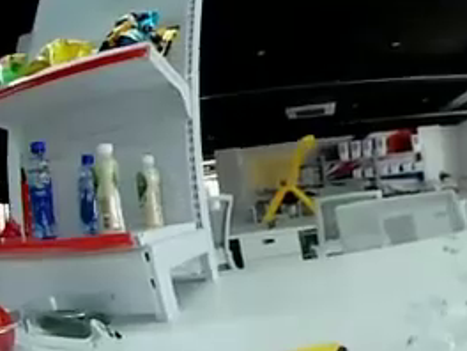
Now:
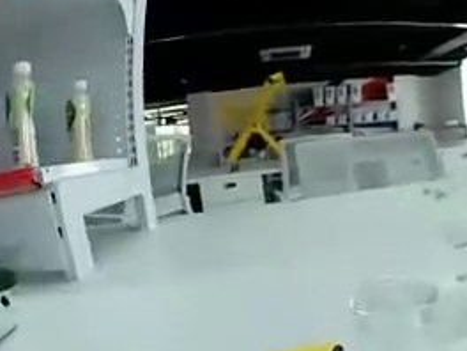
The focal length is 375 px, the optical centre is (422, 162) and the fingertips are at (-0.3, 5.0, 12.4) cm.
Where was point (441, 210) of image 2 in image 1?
[459, 260]
